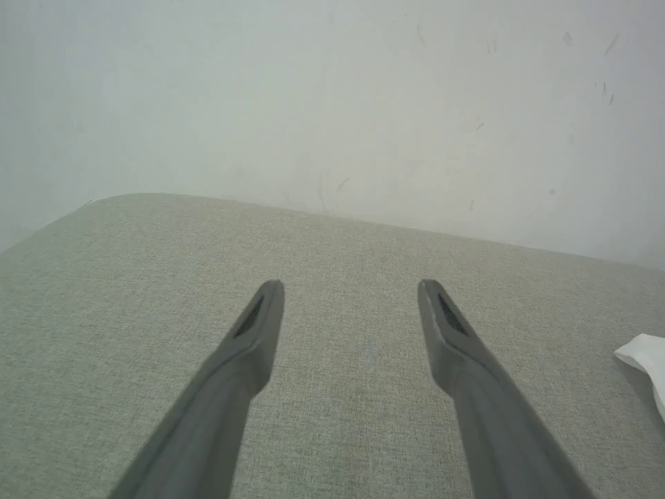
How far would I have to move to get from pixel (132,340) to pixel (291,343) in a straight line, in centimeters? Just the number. 10.9
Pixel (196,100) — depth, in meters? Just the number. 0.562
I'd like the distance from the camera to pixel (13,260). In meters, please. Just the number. 0.331
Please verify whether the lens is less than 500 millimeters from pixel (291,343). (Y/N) Y
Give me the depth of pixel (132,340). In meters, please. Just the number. 0.247
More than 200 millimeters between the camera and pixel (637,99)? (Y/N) Y
